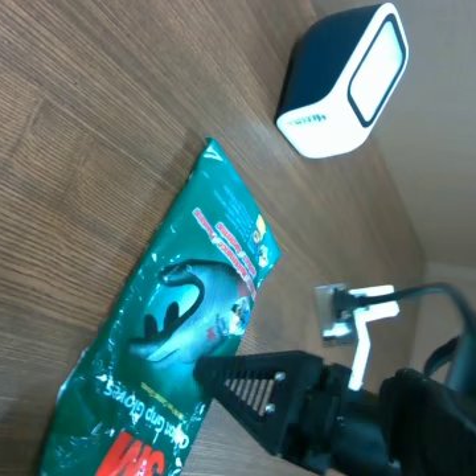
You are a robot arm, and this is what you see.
Suppose the picture is reflected across a vertical line. Would the green glove pack then sit to the right or left of the white barcode scanner?
right
In this photo, which way should my eyes move to go from the green glove pack to the white barcode scanner, left or right?
right
If you slide a sheet of paper down over the printed photo from its top edge, which of the green glove pack or the white barcode scanner gets hidden first?
the white barcode scanner
